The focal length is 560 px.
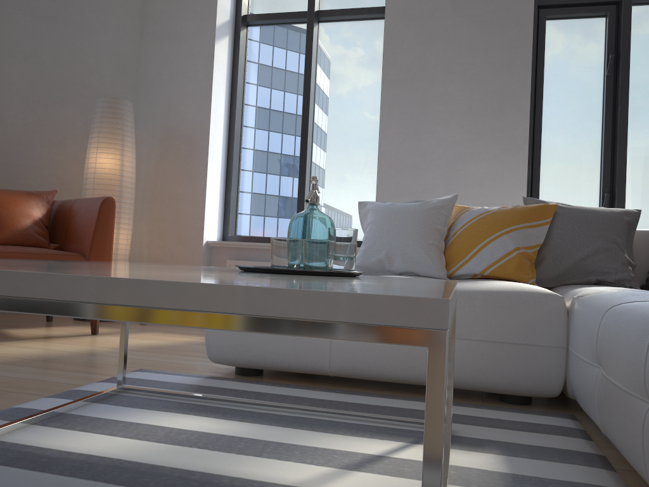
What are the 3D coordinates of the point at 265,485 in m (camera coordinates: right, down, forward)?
(-0.12, 0.50, 1.16)

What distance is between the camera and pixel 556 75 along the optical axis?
414cm

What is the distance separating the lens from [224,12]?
4.45 meters

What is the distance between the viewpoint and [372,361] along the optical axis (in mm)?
2063

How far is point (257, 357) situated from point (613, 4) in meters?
3.70

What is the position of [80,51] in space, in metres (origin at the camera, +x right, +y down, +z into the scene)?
(-1.84, -1.45, 4.24)

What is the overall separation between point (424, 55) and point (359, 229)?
137 centimetres

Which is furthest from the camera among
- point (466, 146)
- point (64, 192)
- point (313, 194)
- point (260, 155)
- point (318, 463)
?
point (260, 155)

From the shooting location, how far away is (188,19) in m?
4.37

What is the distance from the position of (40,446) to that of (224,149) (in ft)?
11.3

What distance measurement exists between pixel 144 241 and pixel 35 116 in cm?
118

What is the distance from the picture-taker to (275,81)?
4668 millimetres

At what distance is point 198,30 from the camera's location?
4.34m

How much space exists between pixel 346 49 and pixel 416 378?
10.6ft

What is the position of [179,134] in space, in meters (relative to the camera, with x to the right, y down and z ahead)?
(-1.12, -0.84, 4.34)

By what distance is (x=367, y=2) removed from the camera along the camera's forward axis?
4.51 metres

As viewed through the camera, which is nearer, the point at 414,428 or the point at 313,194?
the point at 313,194

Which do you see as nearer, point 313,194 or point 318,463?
point 318,463

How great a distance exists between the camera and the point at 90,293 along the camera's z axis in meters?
0.69

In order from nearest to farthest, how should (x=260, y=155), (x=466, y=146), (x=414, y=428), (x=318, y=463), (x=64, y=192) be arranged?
(x=318, y=463)
(x=414, y=428)
(x=466, y=146)
(x=64, y=192)
(x=260, y=155)

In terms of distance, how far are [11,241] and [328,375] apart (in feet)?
6.68

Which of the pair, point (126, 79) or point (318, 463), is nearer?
point (318, 463)

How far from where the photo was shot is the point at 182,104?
4347 millimetres
